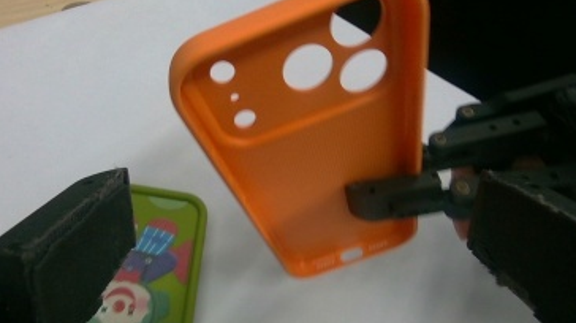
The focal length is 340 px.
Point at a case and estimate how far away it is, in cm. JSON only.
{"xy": [307, 135], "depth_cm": 12.9}
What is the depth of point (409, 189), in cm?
14.5
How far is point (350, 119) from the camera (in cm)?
12.7
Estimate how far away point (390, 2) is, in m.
0.099
